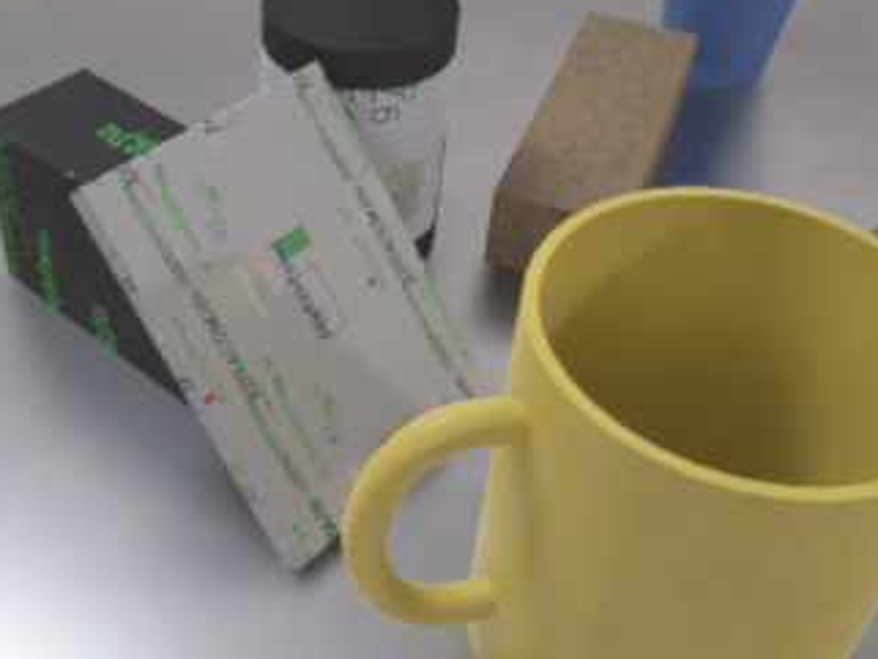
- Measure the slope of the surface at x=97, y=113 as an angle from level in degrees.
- 0°
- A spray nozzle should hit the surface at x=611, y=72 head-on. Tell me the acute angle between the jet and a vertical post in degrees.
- 0°
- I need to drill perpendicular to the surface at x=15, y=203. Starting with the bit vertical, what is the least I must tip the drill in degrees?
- 90°
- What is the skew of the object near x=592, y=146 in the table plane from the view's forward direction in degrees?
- 14°
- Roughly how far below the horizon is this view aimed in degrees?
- 43°
